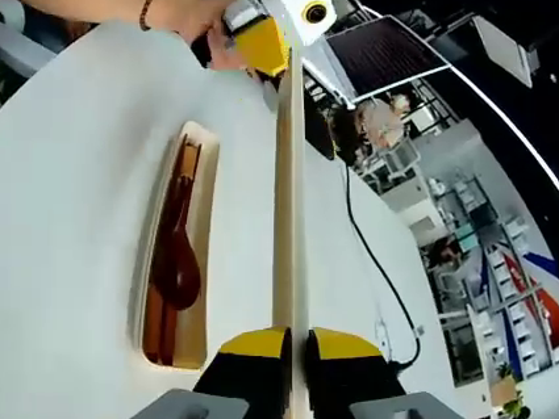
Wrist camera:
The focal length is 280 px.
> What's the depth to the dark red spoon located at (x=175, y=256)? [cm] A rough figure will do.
20 cm
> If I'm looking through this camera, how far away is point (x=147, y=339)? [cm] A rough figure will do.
16 cm
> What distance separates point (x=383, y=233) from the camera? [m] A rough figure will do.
0.72 m
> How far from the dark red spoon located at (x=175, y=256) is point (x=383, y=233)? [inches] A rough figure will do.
25 in
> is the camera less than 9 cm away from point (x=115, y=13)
nope
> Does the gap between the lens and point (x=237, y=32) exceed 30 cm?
nope
